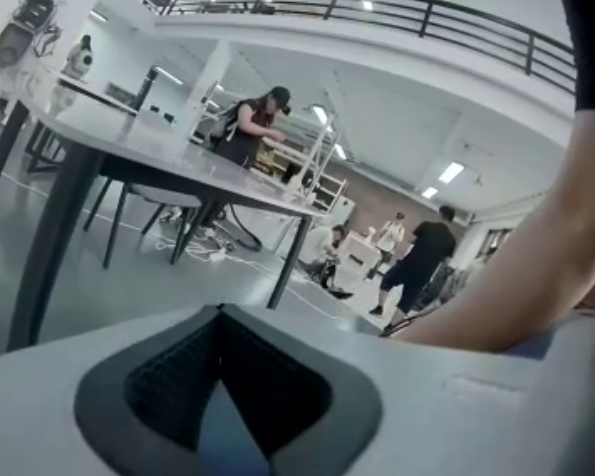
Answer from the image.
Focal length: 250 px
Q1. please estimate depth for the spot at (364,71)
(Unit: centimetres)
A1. 268.2 centimetres

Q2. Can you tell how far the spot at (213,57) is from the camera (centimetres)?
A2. 318.5 centimetres

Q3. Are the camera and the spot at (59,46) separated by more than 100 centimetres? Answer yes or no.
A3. Yes

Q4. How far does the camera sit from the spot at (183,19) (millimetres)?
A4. 3296 millimetres

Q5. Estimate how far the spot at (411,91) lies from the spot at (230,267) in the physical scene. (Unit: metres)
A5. 2.825 metres

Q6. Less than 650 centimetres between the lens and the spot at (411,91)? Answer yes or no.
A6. Yes

